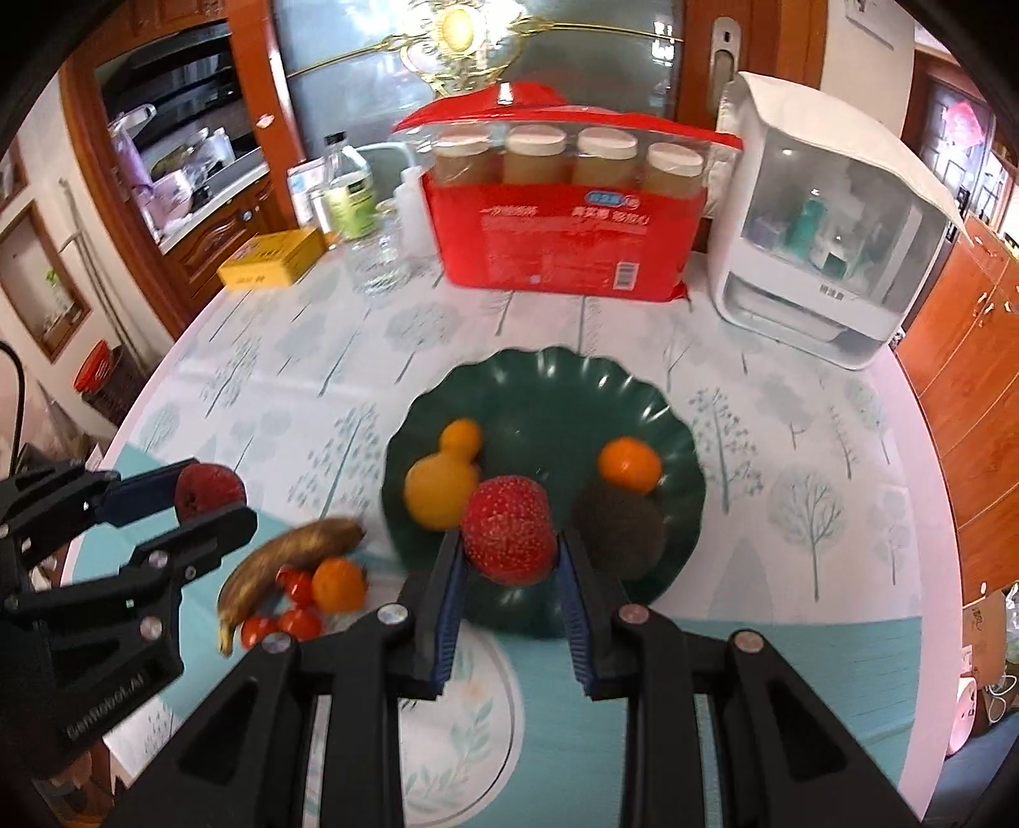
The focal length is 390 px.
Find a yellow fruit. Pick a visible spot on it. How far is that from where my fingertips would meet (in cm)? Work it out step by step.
Where the fingertips would meet: pixel (514, 545), depth: about 12.9 cm
Yellow fruit: pixel (440, 484), depth: about 24.7 cm
Forward = object depth - fingertip depth = 24.7 - 12.9 = 11.8 cm
Right of the fingertips: about -4.7 cm
Down from the fingertips: about -0.7 cm
Straight-line distance = sqrt(forward^2 + right^2 + down^2) = sqrt(11.8^2 + (-4.7)^2 + (-0.7)^2) = 12.7 cm
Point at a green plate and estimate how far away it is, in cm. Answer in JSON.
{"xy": [546, 409], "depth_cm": 32.7}
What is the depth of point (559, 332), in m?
0.393
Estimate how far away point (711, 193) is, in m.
0.340
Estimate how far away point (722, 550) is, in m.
0.260
